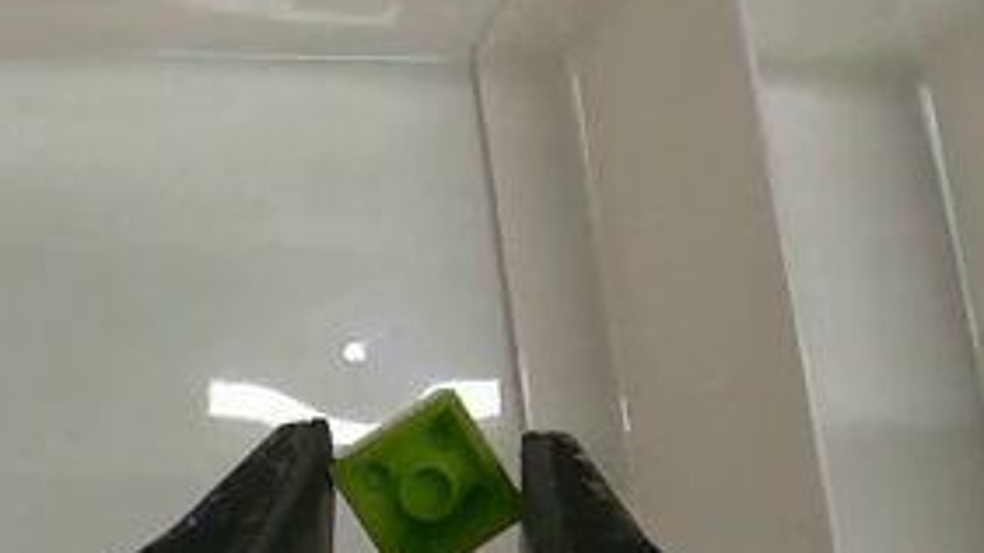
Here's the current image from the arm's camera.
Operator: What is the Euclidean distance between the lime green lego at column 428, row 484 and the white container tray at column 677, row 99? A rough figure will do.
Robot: 12 centimeters
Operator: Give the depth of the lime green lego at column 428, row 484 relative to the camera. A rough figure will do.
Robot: 15 centimeters
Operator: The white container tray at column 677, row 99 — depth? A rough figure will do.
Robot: 24 centimeters
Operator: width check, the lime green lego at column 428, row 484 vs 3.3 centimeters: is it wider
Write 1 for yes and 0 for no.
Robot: 0
